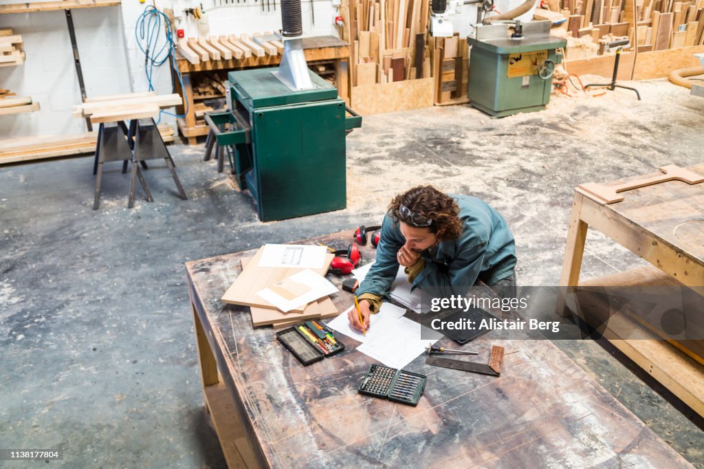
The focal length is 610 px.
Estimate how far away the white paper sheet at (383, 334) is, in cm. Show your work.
Opposite edges: (326, 325), (439, 337)
Real size ≈ 34.9 cm
Size in the image = √((439 − 326)² + (337 − 325)²) = 114 px
Distance = focal length × real size ÷ size in the image = 610 × 34.9 ÷ 114 = 186.7 cm
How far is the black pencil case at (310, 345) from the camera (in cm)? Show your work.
Opposite edges: (275, 334), (344, 348)
Real size ≈ 21.0 cm
Size in the image = √((344 − 275)² + (348 − 334)²) = 70 px
Distance = focal length × real size ÷ size in the image = 610 × 21.0 ÷ 70 = 183.0 cm
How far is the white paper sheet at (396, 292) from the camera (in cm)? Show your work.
Opposite edges: (352, 271), (421, 306)
Real size ≈ 26.6 cm
Size in the image = √((421 − 352)² + (306 − 271)²) = 77 px
Distance = focal length × real size ÷ size in the image = 610 × 26.6 ÷ 77 = 210.7 cm
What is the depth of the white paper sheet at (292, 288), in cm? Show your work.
Opposite edges: (256, 294), (338, 289)
Real size ≈ 27.6 cm
Size in the image = √((338 − 256)² + (294 − 289)²) = 82 px
Distance = focal length × real size ÷ size in the image = 610 × 27.6 ÷ 82 = 205.3 cm
